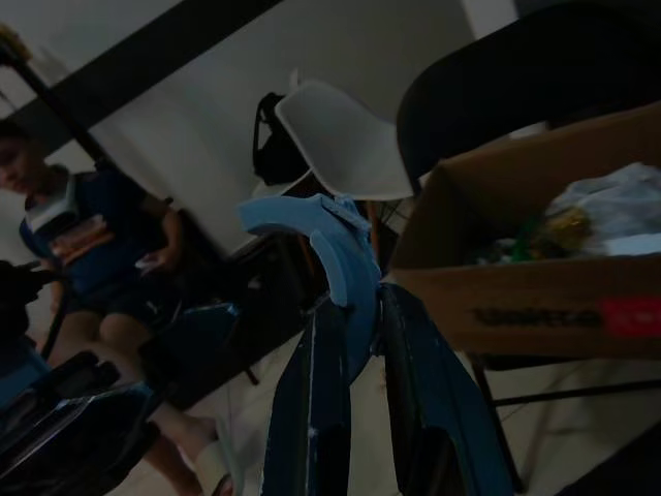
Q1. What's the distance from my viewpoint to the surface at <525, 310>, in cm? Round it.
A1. 48 cm.

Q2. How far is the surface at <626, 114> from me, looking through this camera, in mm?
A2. 560 mm.

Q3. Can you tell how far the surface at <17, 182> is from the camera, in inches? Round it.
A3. 49 in.

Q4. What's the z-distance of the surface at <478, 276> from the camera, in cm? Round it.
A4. 47 cm.

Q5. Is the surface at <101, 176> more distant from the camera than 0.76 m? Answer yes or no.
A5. Yes.

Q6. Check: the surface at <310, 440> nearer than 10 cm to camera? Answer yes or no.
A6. Yes.

